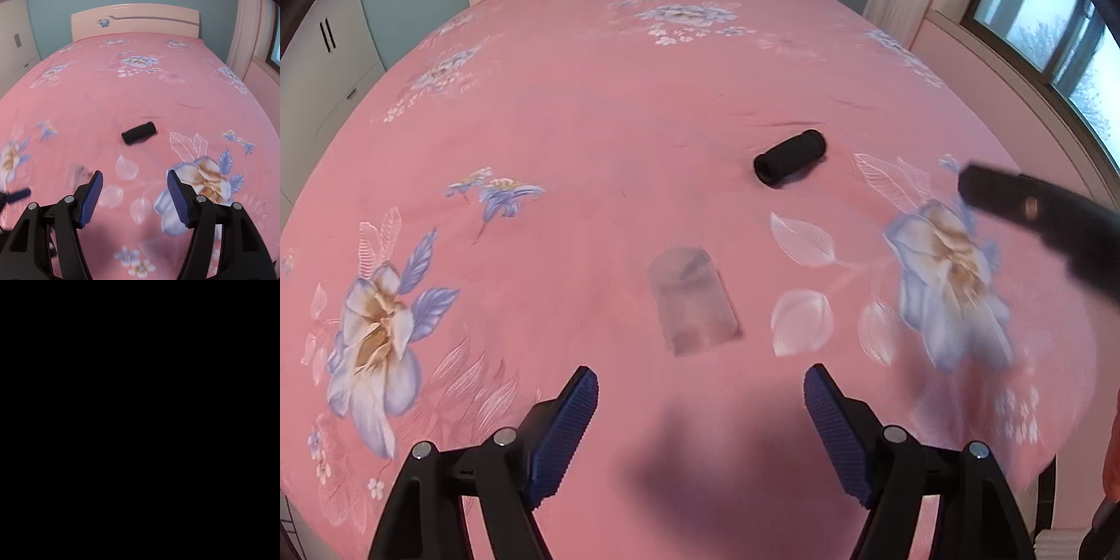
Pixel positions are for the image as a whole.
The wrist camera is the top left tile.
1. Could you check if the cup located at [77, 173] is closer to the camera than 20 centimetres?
no
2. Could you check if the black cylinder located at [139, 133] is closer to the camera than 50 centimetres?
yes
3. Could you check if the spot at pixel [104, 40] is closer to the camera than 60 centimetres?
no
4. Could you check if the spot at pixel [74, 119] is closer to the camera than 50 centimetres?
yes
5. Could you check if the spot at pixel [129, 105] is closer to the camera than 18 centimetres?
no
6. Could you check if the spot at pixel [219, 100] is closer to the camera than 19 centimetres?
no
